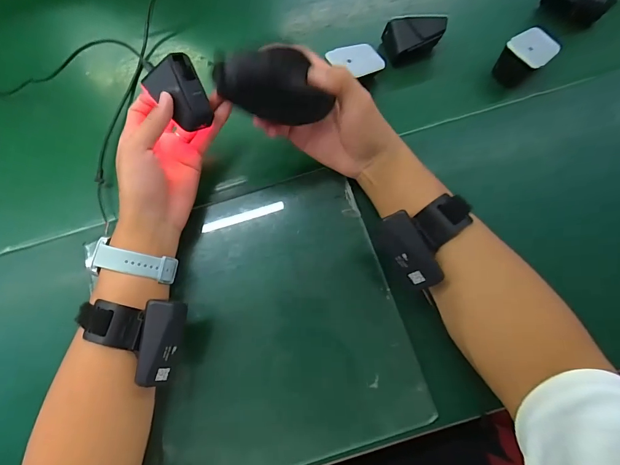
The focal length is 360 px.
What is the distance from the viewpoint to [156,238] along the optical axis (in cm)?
31.7

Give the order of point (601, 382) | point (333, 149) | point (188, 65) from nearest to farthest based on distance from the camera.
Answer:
point (601, 382) → point (188, 65) → point (333, 149)

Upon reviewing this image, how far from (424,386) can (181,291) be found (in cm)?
26.2

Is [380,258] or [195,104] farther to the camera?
[380,258]

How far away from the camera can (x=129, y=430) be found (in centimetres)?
29.2

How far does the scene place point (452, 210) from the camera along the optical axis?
0.335 m

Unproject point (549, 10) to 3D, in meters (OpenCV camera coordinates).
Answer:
(0.302, -0.284, 0.491)

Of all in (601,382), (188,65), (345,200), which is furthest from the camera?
(345,200)

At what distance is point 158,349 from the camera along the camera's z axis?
0.281 metres

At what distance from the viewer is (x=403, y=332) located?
0.378 metres

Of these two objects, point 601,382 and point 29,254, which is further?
point 29,254

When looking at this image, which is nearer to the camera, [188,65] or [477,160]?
[188,65]

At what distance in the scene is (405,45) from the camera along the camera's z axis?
43.0cm

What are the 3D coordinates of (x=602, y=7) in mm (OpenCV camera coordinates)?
(342, -267, 463)

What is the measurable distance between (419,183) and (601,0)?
353mm

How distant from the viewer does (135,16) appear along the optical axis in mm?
468

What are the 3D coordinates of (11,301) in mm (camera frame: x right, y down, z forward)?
(-339, 78, 370)

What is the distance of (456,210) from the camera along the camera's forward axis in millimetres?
339

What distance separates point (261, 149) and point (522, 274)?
30.0cm

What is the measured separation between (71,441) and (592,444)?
0.365 meters

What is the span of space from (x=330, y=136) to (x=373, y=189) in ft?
0.227

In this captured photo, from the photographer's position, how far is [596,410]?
0.255m

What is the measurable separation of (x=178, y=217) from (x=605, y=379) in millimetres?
358
